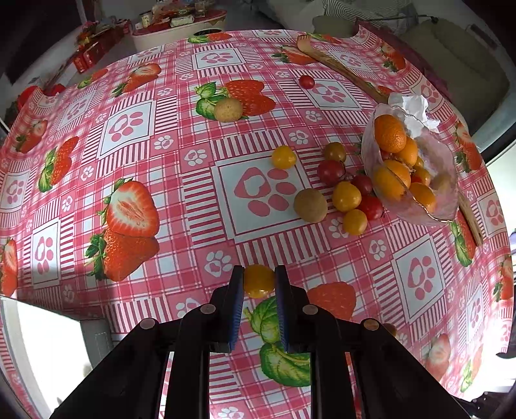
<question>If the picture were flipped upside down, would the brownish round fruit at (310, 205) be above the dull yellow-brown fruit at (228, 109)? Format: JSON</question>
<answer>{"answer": "yes"}</answer>
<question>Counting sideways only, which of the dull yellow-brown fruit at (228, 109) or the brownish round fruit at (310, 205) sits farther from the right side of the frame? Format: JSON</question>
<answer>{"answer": "the dull yellow-brown fruit"}</answer>
